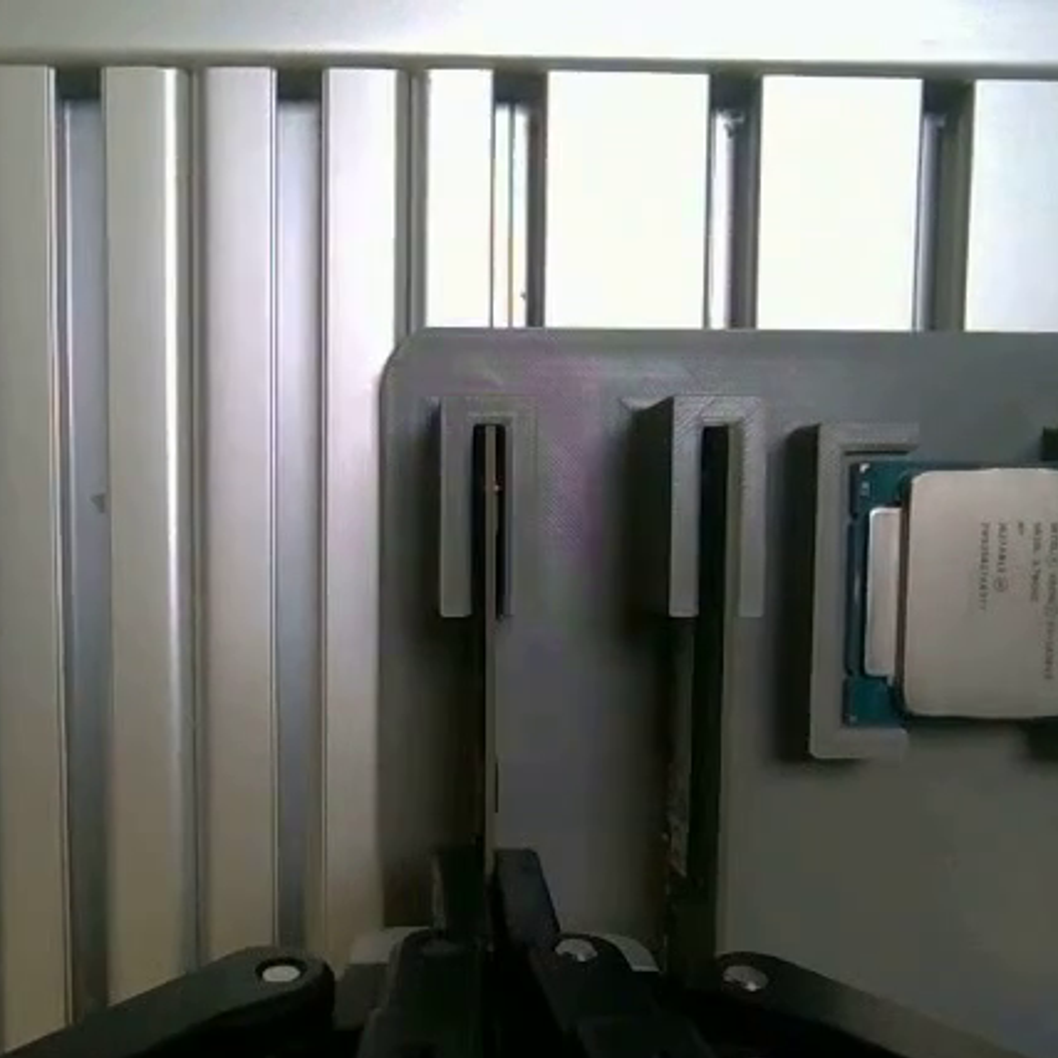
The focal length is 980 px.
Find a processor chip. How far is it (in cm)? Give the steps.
Pixel: (1012, 608)
Opposite edges: (1008, 716), (1017, 468)
Size in the image = sqrt((1017 - 1008)^2 + (716 - 468)^2) = 248 px
Real size ≈ 4.2 cm
Depth = focal length * real size / size in the image = 980 * 4.2 / 248 = 16.6 cm
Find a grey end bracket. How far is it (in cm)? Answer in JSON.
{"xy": [841, 444], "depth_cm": 16.4}
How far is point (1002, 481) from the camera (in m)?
0.162
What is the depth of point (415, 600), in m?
0.179
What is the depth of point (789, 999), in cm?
9.8
